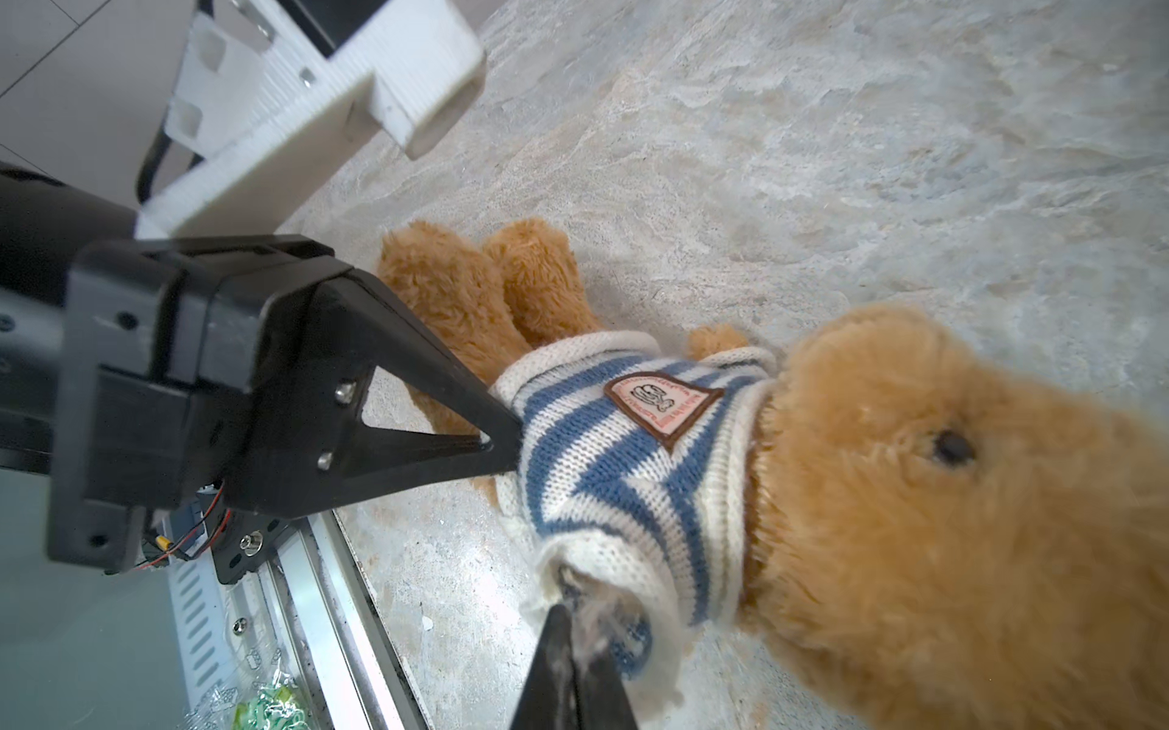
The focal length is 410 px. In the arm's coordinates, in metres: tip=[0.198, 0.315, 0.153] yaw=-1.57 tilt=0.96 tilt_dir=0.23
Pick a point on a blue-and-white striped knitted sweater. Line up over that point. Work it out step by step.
Blue-and-white striped knitted sweater: pixel (607, 467)
Where the gripper would land: (639, 616)
Offset right in the picture ≈ 0.010 m, ignoring height (the point only appears left of the landing spot because of the viewpoint)
Offset up in the picture ≈ 0.040 m
Picture right, in the arm's axes = (cos(yaw), sin(yaw)) = (cos(-1.57), sin(-1.57)) = (0.001, -1.000)
Picture up, in the arm's axes = (-sin(yaw), cos(yaw)) = (1.000, 0.001)
Move = offset right × picture right + offset up × picture up = 0.010 × (0.001, -1.000) + 0.040 × (1.000, 0.001) = (0.040, -0.010) m
New position = tip + move = (0.198, 0.315) + (0.040, -0.010) = (0.238, 0.305) m
Length of the move = √(0.040² + (-0.010)²) = 0.041 m
Lined up to begin with (within 0.02 m)? 0.041 ≥ 0.02, so no
